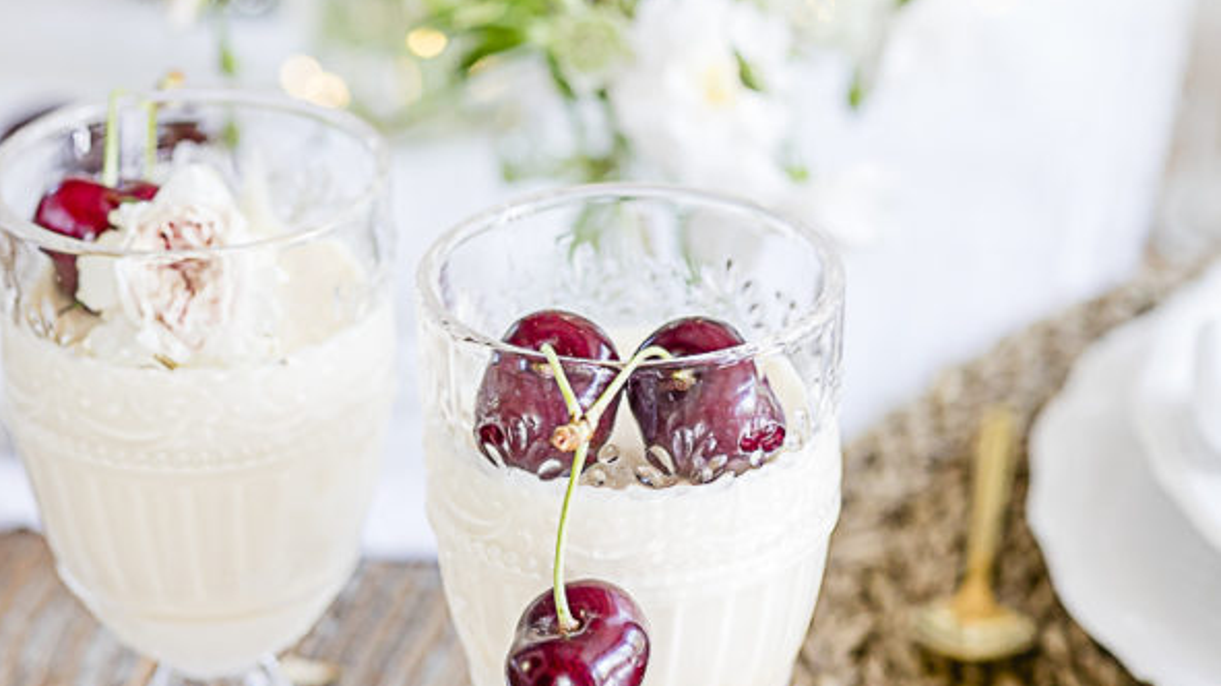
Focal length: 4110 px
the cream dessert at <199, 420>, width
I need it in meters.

around 0.070 m

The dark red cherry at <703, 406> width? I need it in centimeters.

around 2.8 cm

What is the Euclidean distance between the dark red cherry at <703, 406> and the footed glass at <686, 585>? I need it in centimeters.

around 3.5 cm

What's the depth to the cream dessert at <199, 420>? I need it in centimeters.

around 75.7 cm

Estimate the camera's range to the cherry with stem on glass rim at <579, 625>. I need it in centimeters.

around 69.4 cm

